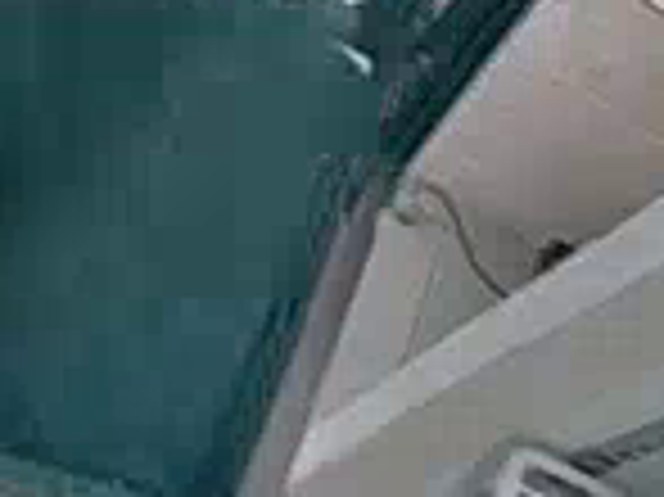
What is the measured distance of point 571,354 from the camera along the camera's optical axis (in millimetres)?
434

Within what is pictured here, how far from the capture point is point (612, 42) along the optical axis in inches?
47.35

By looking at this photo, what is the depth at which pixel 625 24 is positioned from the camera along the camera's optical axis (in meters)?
1.178

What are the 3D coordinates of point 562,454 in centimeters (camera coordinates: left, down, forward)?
(-12.3, 11.0, 51.0)

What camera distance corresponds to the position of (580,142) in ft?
4.405

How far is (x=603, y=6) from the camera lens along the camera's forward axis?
1.168 m

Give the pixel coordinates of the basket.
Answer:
(124, 146)

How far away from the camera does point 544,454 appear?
1.650 feet

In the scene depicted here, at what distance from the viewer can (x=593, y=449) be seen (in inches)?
19.51

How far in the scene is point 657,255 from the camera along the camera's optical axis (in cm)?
37.2
